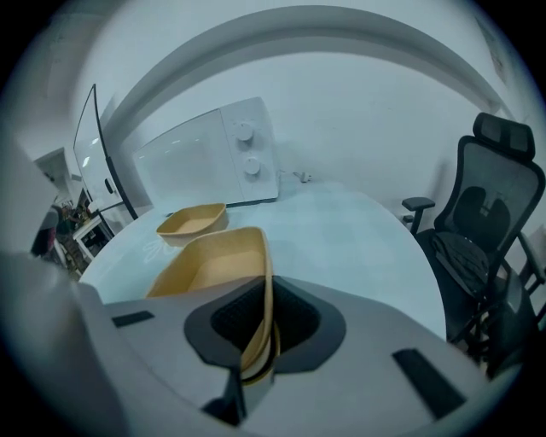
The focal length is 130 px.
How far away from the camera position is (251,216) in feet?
1.014

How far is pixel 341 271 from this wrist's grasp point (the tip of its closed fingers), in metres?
0.111

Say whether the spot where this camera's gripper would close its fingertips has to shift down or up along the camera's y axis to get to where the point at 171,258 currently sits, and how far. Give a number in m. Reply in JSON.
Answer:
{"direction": "down", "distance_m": 0.037}

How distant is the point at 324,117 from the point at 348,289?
650 mm

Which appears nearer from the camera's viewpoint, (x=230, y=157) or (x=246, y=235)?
(x=246, y=235)

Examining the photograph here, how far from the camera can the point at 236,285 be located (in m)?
0.089

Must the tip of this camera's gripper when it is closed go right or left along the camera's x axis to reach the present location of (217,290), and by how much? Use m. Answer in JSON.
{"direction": "left", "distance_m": 0.031}

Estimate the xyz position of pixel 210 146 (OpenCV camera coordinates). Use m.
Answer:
(-0.148, -0.164, 0.268)

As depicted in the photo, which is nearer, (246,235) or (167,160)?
(246,235)

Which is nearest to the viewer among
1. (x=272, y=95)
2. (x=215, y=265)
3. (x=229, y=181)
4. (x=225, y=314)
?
(x=225, y=314)

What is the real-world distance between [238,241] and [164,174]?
34.3 cm

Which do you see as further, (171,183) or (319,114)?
(319,114)

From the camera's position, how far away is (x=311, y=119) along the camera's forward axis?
493mm

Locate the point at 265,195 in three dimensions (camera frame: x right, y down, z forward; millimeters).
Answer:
(-17, -52, 332)

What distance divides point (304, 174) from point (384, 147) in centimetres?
48.9

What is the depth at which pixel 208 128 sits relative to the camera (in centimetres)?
24.5

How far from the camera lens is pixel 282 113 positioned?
1.624ft

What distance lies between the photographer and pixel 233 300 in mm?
67

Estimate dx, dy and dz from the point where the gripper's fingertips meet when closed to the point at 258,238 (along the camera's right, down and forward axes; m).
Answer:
(-0.011, -0.022, 0.064)

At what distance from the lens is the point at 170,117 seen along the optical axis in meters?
0.541

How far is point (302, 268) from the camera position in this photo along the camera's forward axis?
0.168m

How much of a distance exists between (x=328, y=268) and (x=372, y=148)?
67.4cm

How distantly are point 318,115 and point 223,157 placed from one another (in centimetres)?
48.9

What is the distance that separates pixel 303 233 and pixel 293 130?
0.525m

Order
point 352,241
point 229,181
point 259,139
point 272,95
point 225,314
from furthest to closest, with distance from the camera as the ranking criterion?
point 272,95
point 229,181
point 259,139
point 352,241
point 225,314

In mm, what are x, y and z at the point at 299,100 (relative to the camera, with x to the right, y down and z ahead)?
(118, -510, 453)

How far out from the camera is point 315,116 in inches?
18.97
